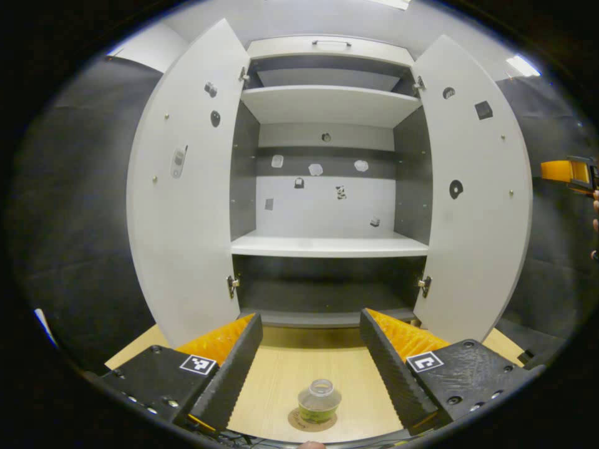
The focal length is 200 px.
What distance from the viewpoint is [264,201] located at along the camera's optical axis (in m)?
0.656

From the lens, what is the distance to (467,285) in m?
0.231

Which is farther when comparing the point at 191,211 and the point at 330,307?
the point at 330,307

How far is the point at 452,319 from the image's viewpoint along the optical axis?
24.7 centimetres

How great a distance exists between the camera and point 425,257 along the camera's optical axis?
0.382 metres

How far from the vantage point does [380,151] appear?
606 mm

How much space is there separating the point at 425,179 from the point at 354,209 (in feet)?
0.899

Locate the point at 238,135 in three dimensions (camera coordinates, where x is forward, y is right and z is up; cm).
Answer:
(43.1, -15.5, 25.0)

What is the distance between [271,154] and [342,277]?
528mm

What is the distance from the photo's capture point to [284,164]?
63.3 centimetres

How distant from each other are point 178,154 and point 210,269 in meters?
0.224

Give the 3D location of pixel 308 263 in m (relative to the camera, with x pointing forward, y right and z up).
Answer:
(0.648, 0.029, -0.147)

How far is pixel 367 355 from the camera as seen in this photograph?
394 mm

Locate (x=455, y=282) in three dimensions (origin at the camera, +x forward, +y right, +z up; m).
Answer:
(0.267, 0.282, -0.120)

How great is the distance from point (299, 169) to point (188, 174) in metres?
0.432

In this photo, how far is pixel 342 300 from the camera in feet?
1.626

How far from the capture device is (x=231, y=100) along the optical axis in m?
0.337

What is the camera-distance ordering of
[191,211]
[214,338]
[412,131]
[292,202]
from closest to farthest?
[214,338]
[191,211]
[412,131]
[292,202]

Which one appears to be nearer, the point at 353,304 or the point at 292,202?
the point at 353,304

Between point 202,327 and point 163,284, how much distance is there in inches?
5.21

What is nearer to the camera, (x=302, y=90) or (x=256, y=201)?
(x=302, y=90)

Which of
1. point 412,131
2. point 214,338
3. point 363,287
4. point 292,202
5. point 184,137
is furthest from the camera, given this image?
point 292,202

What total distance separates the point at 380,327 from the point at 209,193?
0.329 metres
